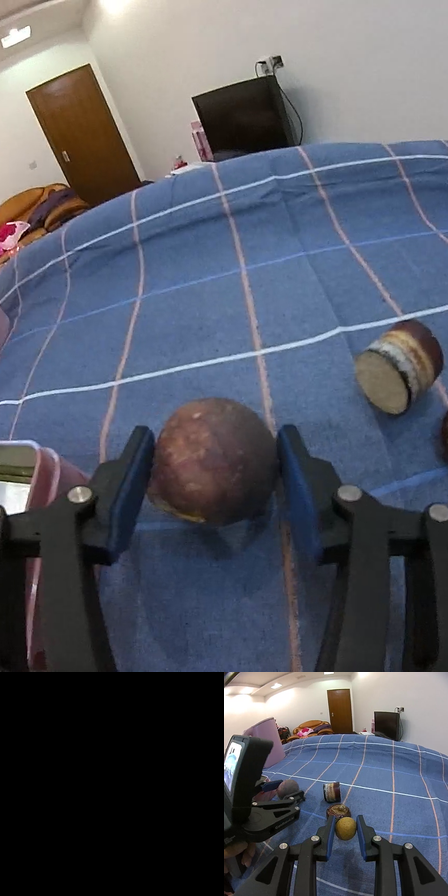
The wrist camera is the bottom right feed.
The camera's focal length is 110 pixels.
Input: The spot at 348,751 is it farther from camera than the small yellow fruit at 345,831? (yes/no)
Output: yes
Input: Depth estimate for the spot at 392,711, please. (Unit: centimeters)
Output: It's roughly 127 cm from the lens.
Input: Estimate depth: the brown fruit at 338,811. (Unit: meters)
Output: Close to 0.15 m.
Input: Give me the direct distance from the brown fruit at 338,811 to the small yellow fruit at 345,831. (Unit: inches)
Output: About 2 in apart.
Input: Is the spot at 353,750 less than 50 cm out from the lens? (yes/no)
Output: yes
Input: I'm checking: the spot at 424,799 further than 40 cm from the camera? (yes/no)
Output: no
